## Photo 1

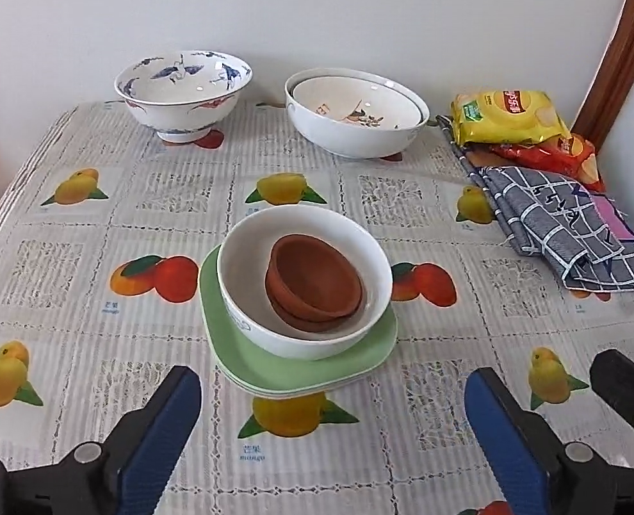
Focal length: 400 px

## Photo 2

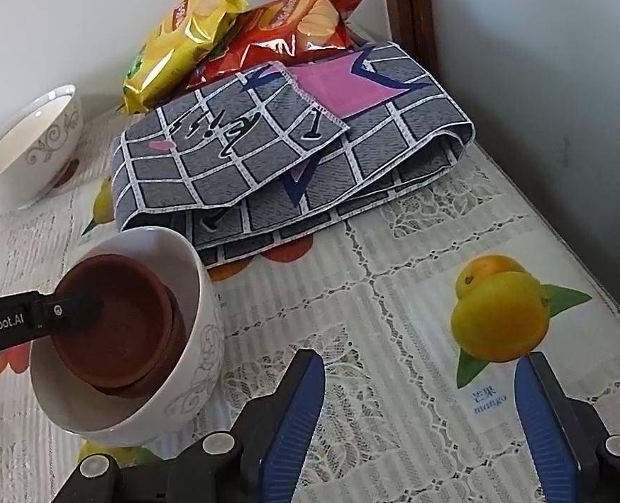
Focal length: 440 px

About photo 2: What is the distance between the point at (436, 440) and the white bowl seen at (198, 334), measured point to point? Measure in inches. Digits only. 4.6
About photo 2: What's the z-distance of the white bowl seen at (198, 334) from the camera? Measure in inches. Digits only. 7.4
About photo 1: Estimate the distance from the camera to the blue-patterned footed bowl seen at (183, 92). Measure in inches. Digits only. 20.4
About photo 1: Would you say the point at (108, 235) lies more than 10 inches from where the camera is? Yep.
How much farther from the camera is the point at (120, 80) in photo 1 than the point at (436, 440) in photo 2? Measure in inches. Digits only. 9.7
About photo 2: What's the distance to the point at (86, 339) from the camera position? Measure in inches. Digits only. 8.5
